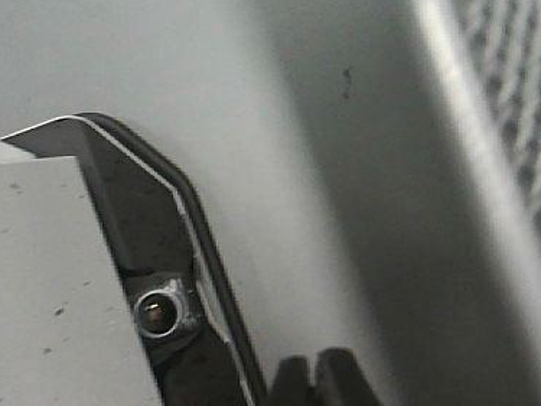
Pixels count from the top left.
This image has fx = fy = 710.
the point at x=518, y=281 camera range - 8in.
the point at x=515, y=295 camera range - 8in.
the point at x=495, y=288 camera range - 8in.
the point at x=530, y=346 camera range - 8in.
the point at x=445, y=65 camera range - 8in.
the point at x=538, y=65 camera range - 8in.
